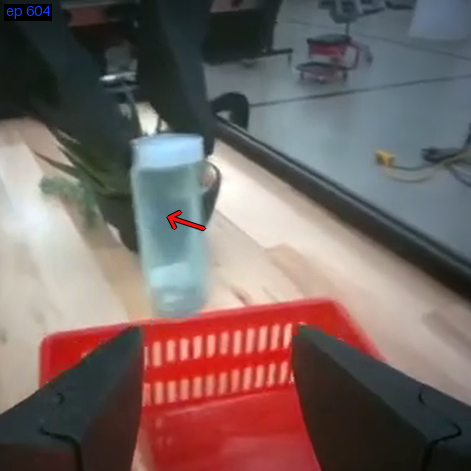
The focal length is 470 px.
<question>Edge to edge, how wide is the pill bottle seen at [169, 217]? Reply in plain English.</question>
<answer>The width of the pill bottle seen at [169, 217] is 2.3 cm.</answer>
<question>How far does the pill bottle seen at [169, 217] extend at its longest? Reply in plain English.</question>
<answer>The maximum extent of the pill bottle seen at [169, 217] is roughly 6.5 cm.</answer>
